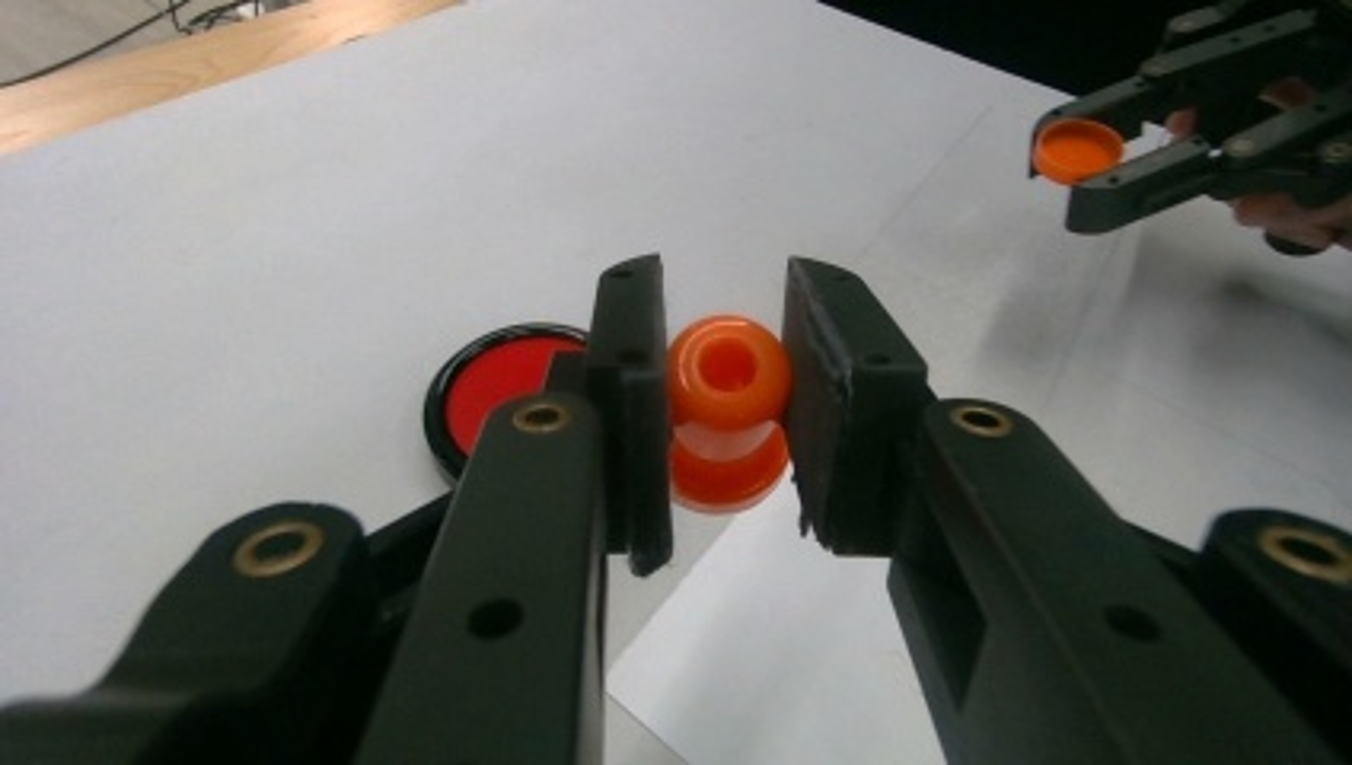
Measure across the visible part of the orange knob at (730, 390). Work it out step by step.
Physical size ~ 3.0 cm
Edge pixels: (730, 317), (730, 511)
Size in the image = 511 - 317 = 194 px
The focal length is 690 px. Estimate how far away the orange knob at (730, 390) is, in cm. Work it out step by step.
Distance from the camera = focal length * physical size / size in the image = 690 * 3.0 / 194 = 10.7 cm
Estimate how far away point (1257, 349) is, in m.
0.294
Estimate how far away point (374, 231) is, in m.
0.273
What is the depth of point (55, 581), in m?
0.172
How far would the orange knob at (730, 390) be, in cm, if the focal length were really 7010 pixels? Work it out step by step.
Distance from the camera = focal length * physical size / size in the image = 7010 * 3.0 / 194 = 108.4 cm
